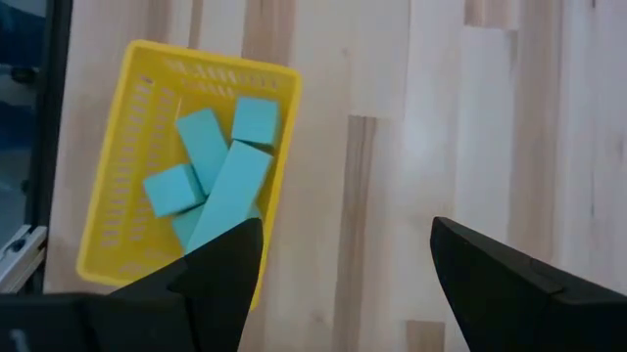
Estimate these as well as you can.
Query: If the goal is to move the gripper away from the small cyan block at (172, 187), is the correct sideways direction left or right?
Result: right
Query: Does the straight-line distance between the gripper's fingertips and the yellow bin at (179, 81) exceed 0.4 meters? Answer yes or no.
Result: no
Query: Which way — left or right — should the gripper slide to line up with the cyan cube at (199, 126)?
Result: left
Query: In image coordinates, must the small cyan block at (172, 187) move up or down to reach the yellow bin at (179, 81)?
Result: up
